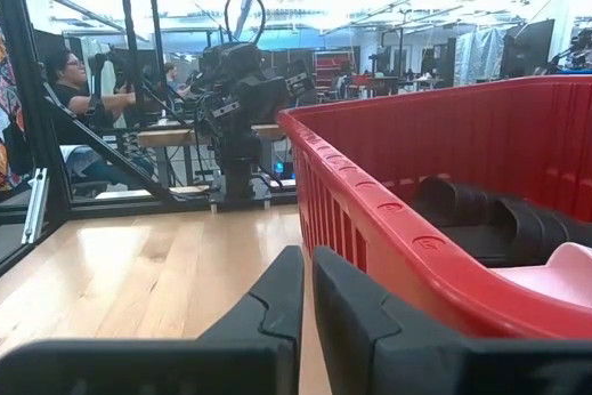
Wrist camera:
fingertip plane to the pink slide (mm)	190
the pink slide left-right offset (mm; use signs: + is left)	-270
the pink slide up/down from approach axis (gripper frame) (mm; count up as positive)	-122
